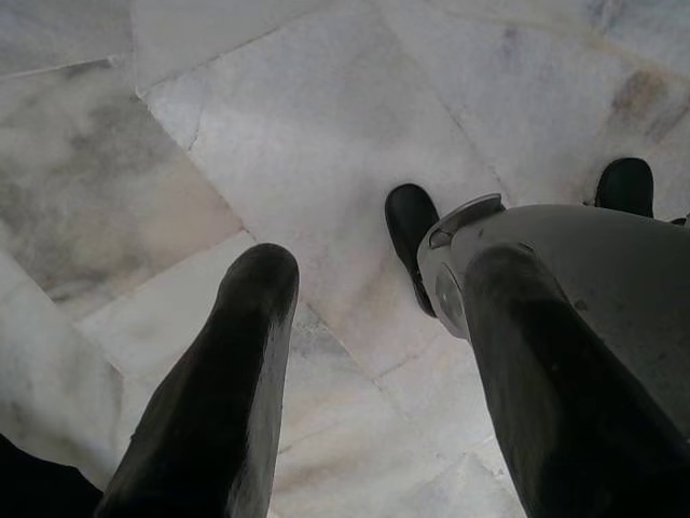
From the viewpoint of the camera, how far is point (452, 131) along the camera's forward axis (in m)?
0.568

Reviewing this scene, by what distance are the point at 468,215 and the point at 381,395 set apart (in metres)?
0.412

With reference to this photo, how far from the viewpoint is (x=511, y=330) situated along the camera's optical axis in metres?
0.076

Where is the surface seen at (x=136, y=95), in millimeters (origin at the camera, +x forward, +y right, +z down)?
(572, -279, -221)

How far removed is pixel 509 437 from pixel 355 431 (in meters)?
0.617

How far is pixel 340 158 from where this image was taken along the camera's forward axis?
57.8 cm

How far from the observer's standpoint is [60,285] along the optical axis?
0.628 m

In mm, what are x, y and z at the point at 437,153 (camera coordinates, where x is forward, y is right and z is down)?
(574, 121, -142)

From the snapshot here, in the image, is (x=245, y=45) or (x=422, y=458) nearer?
(x=245, y=45)

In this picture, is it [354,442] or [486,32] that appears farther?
[354,442]

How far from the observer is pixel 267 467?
0.072 m

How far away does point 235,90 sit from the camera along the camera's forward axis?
0.565 m

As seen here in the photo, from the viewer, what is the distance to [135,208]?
601mm

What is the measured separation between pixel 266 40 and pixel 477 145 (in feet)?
1.002

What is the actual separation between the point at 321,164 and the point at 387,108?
0.113 meters

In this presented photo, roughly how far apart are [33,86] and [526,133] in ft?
2.172

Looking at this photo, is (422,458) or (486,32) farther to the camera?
(422,458)

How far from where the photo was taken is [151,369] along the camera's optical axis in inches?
25.23

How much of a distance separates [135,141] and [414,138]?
1.236 feet

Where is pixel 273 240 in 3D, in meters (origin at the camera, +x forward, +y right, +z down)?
(0.603, -0.101, -0.029)

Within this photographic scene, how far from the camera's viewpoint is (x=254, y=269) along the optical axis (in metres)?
0.090
